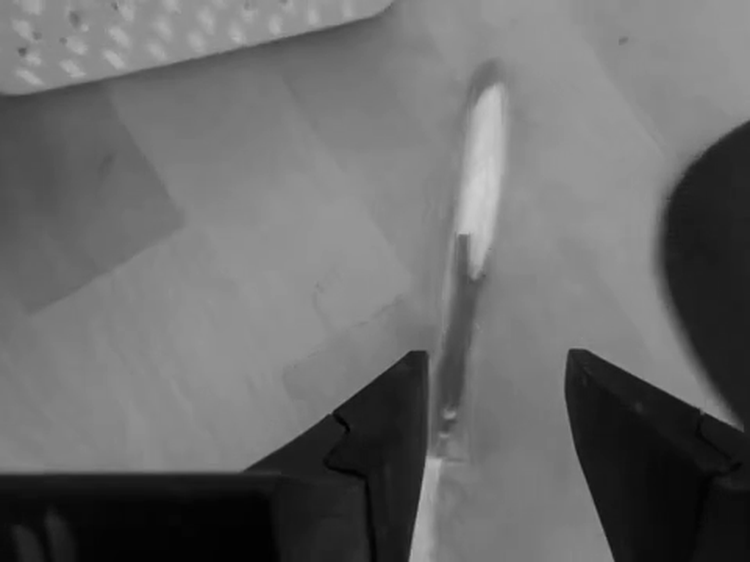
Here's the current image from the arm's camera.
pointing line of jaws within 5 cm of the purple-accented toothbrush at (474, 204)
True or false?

True.

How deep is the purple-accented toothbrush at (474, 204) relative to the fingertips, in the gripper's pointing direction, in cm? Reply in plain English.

Looks like 5.2 cm.

